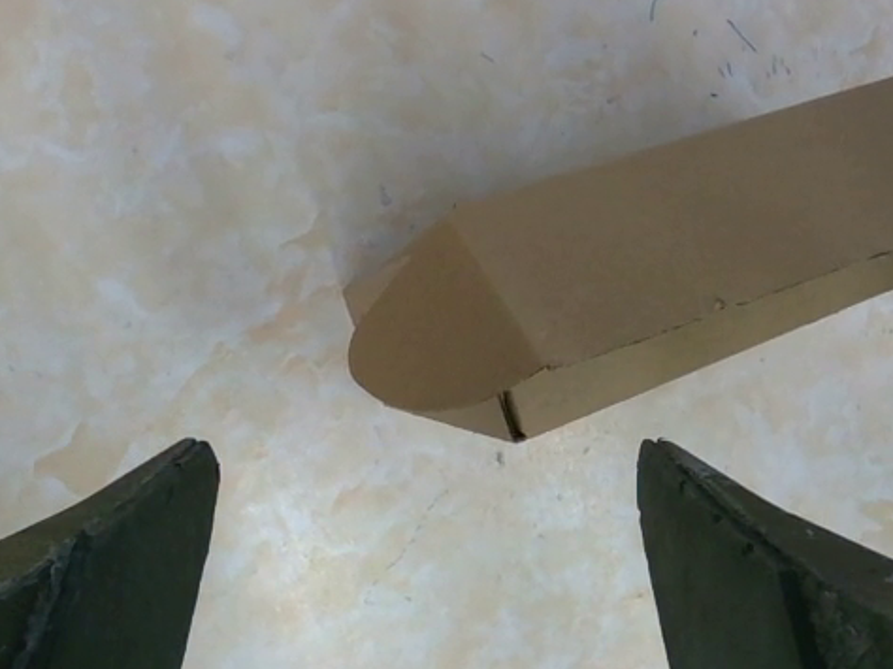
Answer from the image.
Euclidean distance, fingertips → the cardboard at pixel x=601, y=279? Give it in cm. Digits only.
8.2
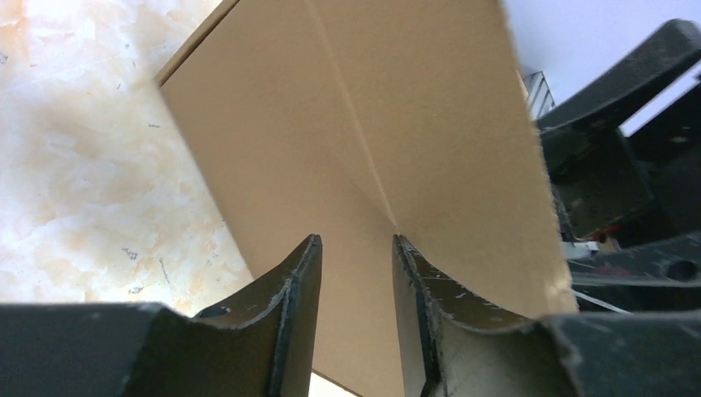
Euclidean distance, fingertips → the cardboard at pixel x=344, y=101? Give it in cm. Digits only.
5.8
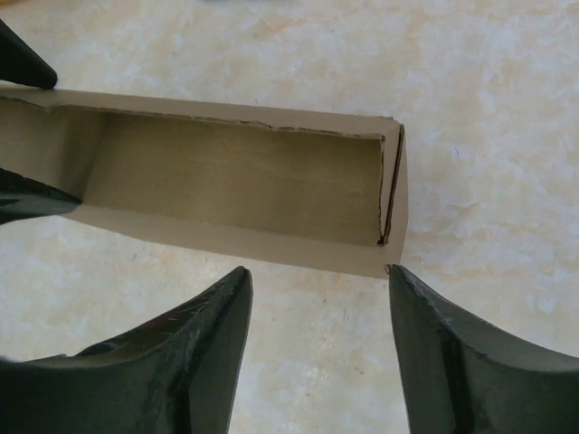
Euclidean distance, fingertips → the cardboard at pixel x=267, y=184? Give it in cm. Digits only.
6.3
